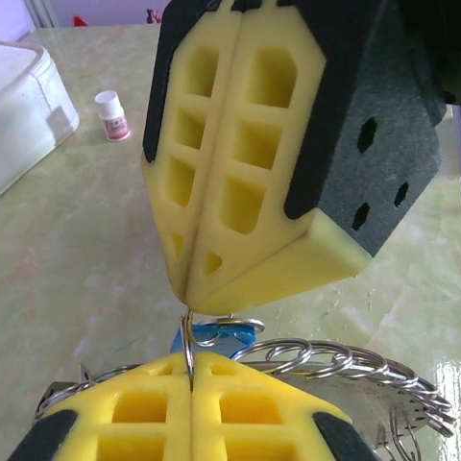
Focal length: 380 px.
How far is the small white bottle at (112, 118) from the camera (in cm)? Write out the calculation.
Physical span: about 5.5 cm
Edges: (103, 91), (120, 139)
Span in pixels = sqrt((120 - 103)^2 + (139 - 91)^2) = 51 px
Distance = focal length * physical span / span in pixels = 380 * 5.5 / 51 = 41.0 cm
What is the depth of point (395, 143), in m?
0.070
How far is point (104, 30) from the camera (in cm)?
68.2
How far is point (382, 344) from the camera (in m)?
0.241
